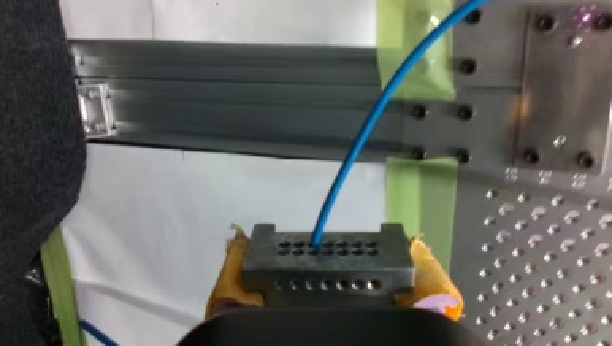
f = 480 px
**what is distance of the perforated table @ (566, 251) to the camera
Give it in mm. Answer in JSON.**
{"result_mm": 310}

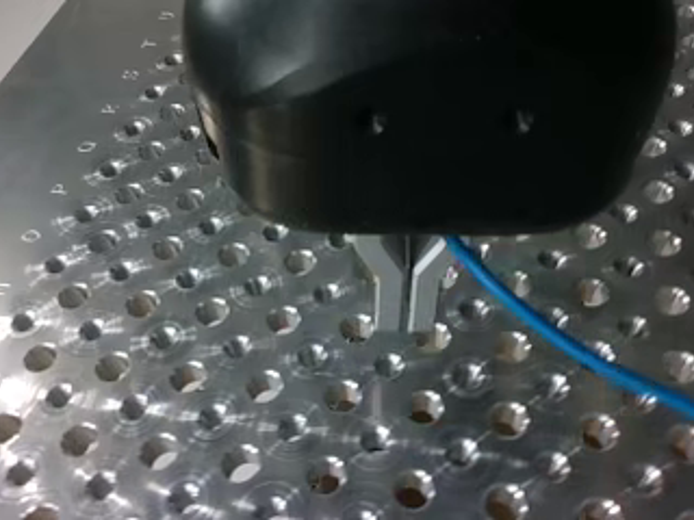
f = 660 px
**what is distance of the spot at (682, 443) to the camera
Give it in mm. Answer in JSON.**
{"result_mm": 148}

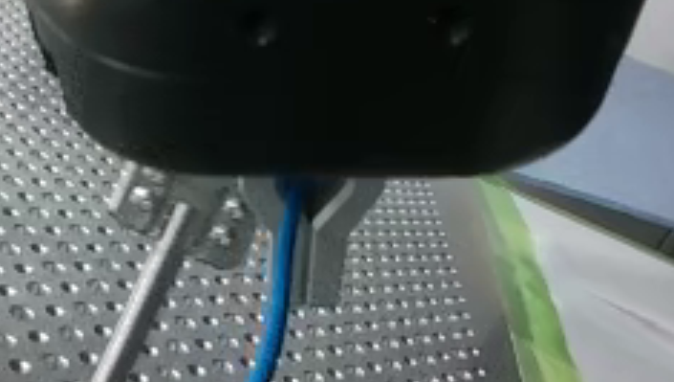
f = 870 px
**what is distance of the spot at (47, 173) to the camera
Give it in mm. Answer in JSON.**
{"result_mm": 425}

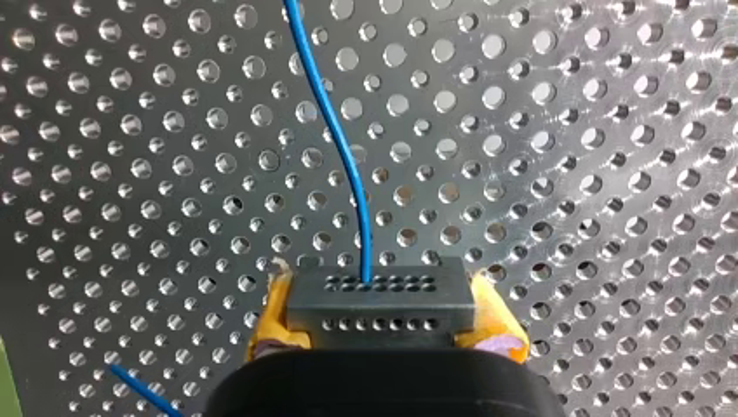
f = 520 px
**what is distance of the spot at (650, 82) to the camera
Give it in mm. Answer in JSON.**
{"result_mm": 213}

